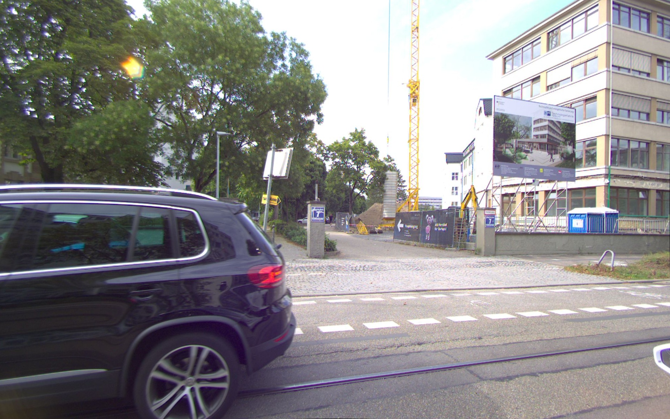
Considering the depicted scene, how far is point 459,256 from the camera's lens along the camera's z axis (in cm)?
1344

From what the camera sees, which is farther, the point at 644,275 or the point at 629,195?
the point at 629,195

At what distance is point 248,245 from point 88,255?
1.34 meters

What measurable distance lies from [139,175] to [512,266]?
17429 millimetres

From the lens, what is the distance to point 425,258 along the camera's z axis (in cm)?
1246

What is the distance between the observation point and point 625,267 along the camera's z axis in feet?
37.7

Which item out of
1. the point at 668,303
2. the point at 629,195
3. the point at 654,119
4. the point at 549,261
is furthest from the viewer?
the point at 629,195

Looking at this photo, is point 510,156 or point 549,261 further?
point 510,156

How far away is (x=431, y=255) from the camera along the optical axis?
13.5 metres

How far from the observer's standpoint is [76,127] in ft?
49.9

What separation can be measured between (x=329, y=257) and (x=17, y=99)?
1603 cm

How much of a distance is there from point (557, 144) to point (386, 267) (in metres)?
11.9

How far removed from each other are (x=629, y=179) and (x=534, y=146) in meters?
22.1

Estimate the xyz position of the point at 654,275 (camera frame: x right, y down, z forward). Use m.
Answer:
(9.87, 1.89, 10.71)

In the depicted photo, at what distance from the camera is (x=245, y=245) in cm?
276

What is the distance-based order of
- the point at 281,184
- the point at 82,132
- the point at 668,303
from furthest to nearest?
the point at 281,184
the point at 82,132
the point at 668,303

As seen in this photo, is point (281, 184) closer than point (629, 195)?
Yes

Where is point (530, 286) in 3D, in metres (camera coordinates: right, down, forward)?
(4.70, 1.74, 8.36)

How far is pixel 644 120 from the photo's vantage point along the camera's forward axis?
102ft

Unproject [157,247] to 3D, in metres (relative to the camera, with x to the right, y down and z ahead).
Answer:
(-1.25, 0.24, 2.38)

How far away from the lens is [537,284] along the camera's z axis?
29.2 feet

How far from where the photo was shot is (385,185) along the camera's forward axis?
3907cm

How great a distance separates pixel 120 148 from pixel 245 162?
555cm
